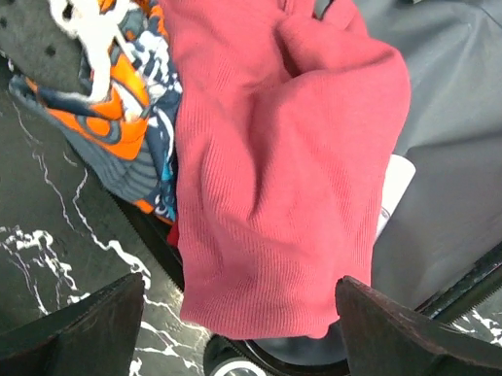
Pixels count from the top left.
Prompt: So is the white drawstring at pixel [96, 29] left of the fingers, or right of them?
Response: Left

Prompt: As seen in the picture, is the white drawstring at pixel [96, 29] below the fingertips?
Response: No

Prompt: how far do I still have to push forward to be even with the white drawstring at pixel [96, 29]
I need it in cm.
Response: 7.4 centimetres

